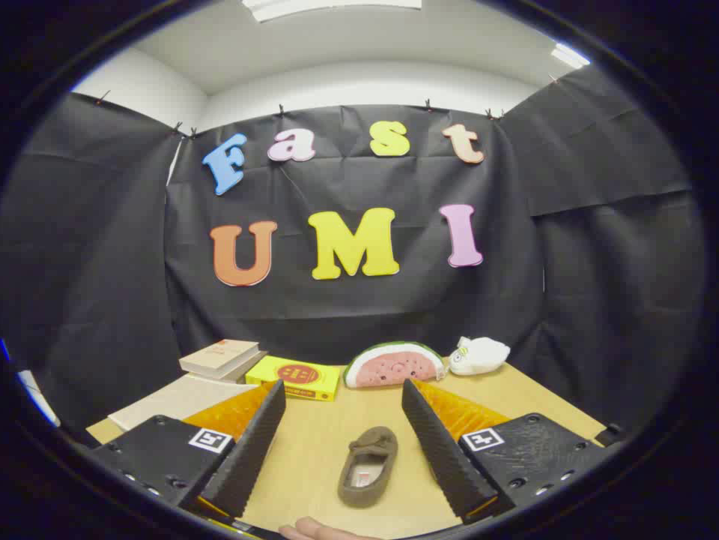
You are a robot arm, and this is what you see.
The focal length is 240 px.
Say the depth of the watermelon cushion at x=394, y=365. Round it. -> ~25 inches.
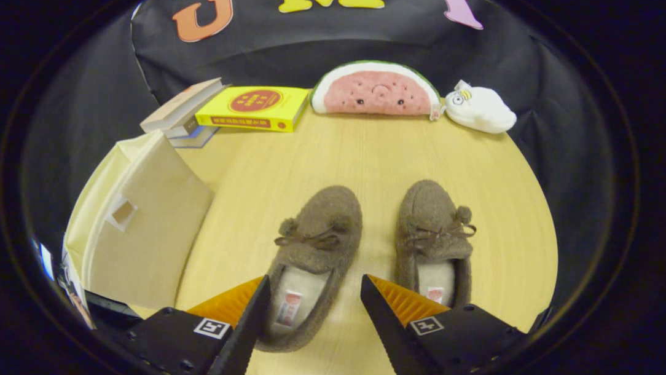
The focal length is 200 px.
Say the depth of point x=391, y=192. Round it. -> ~12 inches.
